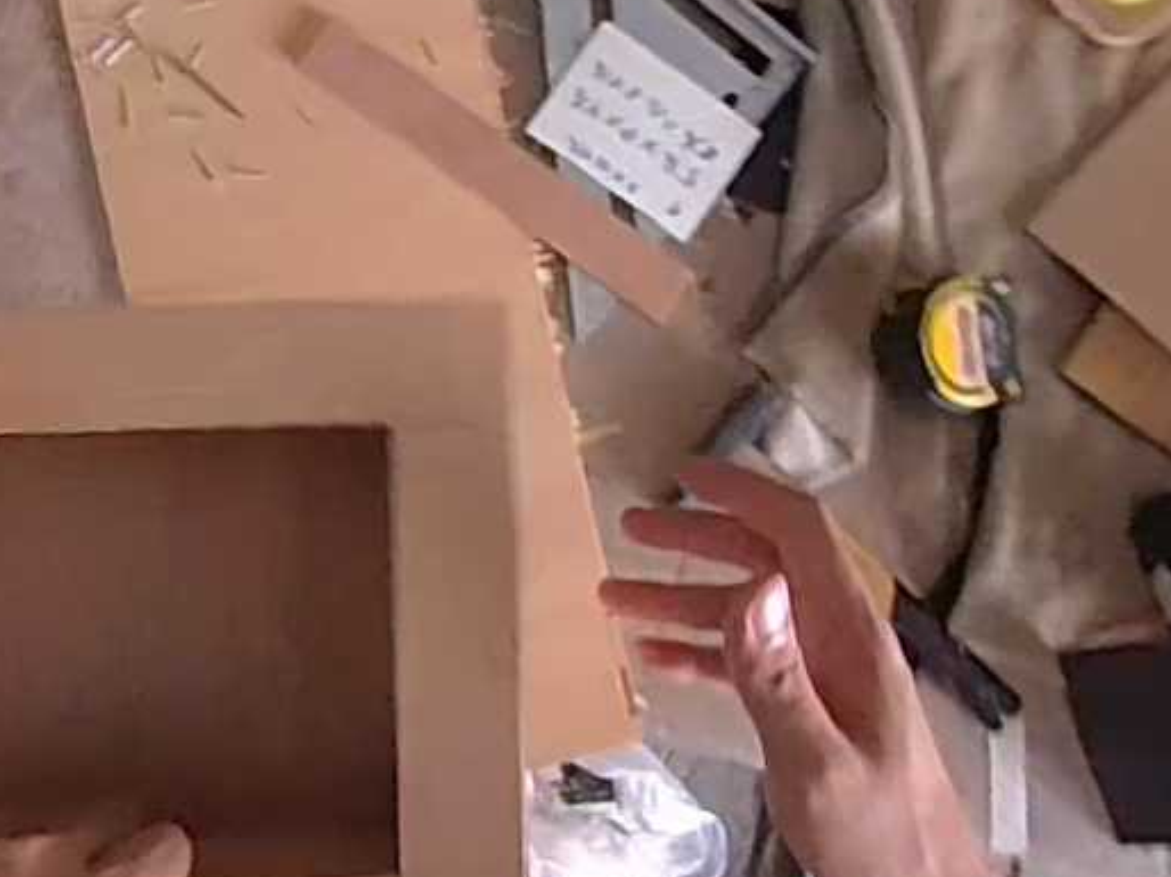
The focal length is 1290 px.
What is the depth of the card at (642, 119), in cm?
64.5
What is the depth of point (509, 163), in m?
0.630
